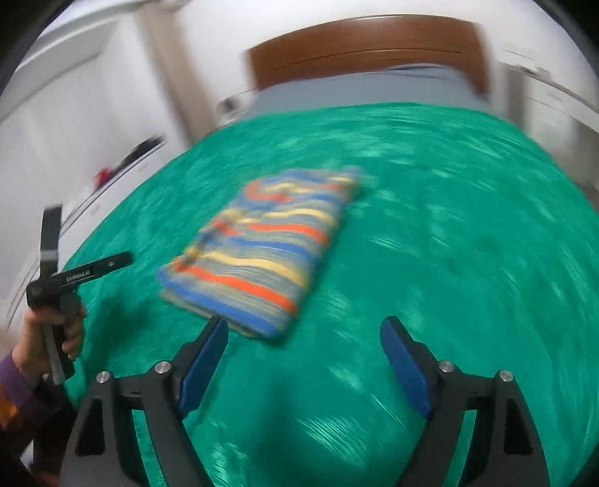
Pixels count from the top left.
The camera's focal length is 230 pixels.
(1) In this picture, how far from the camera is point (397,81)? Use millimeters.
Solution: 928
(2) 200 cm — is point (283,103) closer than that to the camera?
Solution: yes
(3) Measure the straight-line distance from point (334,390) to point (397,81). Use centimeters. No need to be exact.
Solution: 143
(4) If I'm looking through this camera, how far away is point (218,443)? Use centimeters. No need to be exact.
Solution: 13
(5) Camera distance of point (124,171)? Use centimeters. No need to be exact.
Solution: 152
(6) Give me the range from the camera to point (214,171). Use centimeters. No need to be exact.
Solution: 57
